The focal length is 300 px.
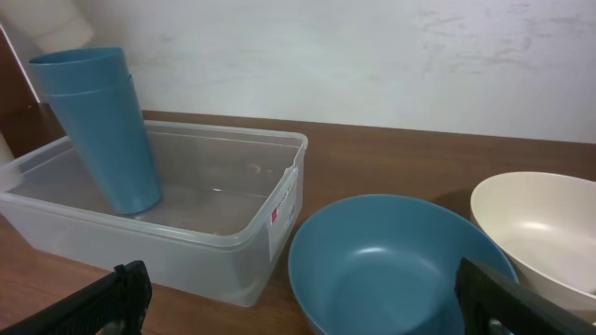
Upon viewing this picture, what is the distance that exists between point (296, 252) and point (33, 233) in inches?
11.22

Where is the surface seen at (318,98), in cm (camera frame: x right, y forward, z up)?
(4.7, 62.0, 14.0)

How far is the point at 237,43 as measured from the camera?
0.61 metres

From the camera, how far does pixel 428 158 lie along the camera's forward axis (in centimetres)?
49.8

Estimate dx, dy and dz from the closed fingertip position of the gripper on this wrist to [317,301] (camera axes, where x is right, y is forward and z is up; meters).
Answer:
(0.019, 0.168, -0.083)

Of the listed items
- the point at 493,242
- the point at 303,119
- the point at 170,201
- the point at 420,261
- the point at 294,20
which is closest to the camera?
the point at 493,242

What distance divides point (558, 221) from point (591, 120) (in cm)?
29.3

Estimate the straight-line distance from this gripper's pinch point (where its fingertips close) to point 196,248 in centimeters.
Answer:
15.9

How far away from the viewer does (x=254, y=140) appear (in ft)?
1.23

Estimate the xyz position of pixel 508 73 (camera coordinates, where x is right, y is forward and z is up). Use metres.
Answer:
(0.355, 0.497, 0.154)

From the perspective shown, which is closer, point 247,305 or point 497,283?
point 497,283

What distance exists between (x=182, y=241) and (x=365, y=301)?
16.8 centimetres

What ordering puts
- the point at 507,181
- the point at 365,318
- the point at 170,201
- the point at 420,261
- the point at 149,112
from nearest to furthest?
1. the point at 365,318
2. the point at 420,261
3. the point at 507,181
4. the point at 170,201
5. the point at 149,112

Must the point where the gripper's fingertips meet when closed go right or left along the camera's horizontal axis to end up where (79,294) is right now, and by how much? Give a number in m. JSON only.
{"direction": "left", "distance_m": 0.051}

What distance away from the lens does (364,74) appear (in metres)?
0.57

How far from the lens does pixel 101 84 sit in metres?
0.31

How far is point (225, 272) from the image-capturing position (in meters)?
0.24

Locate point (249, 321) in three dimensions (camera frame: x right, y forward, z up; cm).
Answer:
(-4.1, 26.6, -13.7)

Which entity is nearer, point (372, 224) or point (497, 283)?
point (497, 283)

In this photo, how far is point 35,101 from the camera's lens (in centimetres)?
88.0

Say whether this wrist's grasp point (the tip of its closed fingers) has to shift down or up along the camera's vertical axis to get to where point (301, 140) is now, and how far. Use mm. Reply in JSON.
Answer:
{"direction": "up", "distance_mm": 65}

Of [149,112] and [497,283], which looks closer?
[497,283]

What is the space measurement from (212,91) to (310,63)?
24.2 centimetres

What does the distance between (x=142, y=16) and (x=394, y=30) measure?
52.2 cm

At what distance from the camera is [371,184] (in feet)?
1.45

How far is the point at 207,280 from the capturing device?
26.2 cm

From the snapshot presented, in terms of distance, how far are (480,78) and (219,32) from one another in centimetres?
49.8
